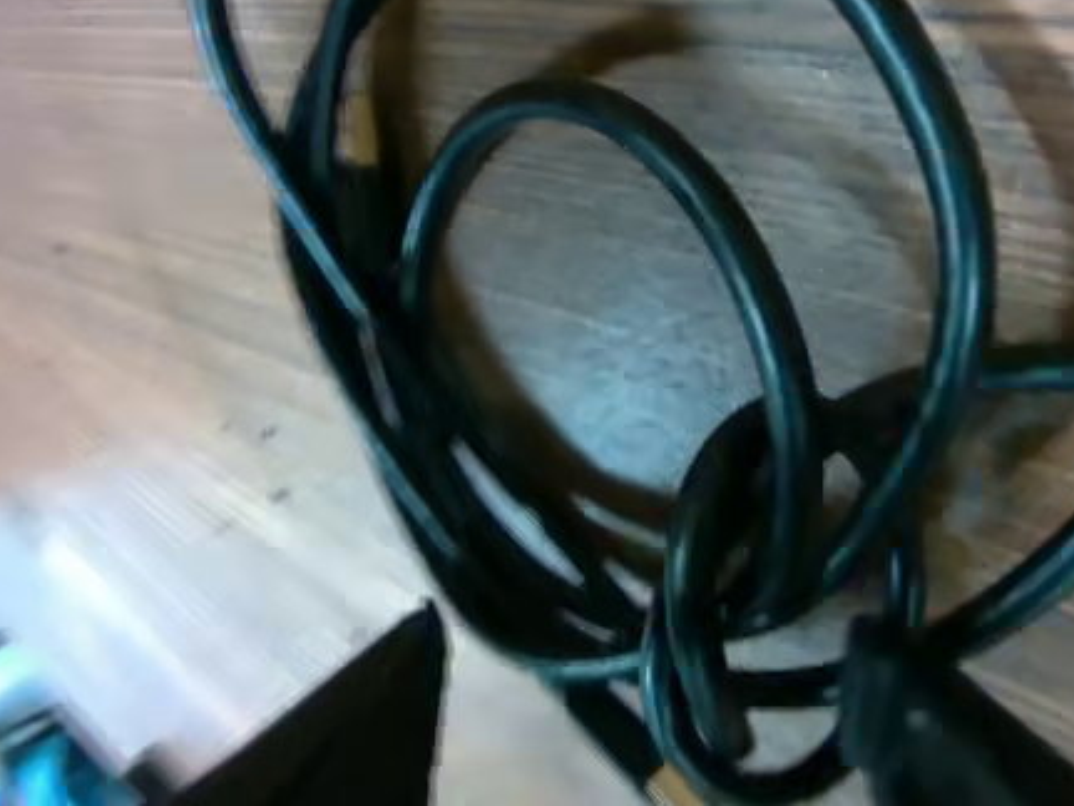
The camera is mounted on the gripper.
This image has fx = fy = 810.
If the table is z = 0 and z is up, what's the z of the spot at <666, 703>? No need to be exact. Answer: About 3 centimeters
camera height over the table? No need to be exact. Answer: About 10 centimeters
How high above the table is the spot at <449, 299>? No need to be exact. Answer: About 0 centimeters
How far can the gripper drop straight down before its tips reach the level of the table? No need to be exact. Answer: About 4 centimeters
